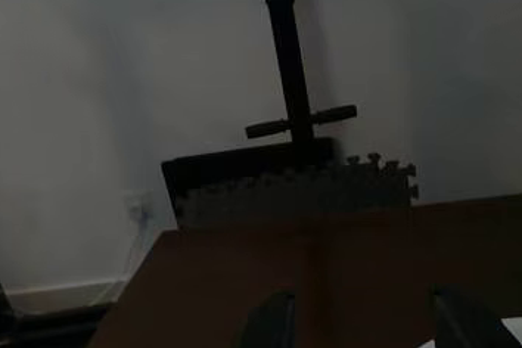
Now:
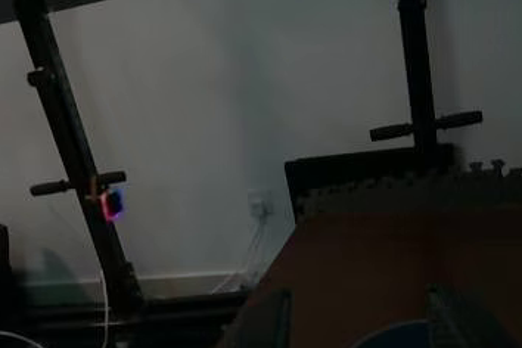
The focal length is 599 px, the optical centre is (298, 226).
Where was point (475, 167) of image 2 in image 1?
[352, 161]
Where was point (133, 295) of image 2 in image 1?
[2, 314]
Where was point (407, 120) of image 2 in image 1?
[283, 116]
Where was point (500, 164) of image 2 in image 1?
[376, 157]
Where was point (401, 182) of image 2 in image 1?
[280, 179]
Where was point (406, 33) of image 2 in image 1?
[275, 27]
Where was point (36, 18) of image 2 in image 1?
out of view
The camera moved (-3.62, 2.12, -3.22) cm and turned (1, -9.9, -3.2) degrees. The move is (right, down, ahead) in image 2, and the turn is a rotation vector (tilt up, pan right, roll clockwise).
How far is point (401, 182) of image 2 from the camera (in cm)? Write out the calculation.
Match in image 1: (280, 179)
Lens distortion: small
With the camera's turn undone = (280, 179) rotated by (-1, 9.9, 3.2) degrees = (386, 191)
Parallax in x = 386 - 401 = -15 px
Pixels from centre = 386 - 298 = 88 px
Depth = (focal length * move right - pixels from centre * move ahead) / parallax = (599 * (-3.62) - 88 * (-3.22)) / (-15) = (-2168.38 - (-283.36)) / (-15) = -1885.02 / (-15) = 125.7 cm
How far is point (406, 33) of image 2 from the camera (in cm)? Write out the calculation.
Match in image 1: (275, 27)
Lens distortion: small
With the camera's turn undone = (275, 27) rotated by (-1, 9.9, 3.2) degrees = (390, 39)
Parallax in x = 390 - 406 = -16 px
Pixels from centre = 390 - 298 = 92 px
Depth = (focal length * move right - pixels from centre * move ahead) / parallax = (599 * (-3.62) - 92 * (-3.22)) / (-16) = (-2168.38 - (-296.24)) / (-16) = -1872.14 / (-16) = 117.0 cm
